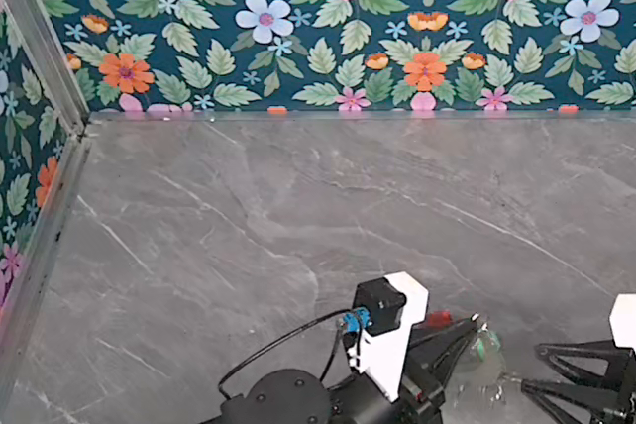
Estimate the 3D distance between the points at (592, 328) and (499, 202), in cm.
24.1
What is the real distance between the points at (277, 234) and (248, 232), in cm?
4.4
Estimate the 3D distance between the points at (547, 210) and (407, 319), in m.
0.64
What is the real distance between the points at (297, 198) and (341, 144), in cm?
12.8
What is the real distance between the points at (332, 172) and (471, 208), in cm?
22.8
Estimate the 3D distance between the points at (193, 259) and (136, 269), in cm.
8.3
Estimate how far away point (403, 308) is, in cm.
52.3
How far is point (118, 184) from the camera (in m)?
1.15
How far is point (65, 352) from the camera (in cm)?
96.7
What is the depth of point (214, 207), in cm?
111.1
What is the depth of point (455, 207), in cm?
111.1
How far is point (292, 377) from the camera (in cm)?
48.9
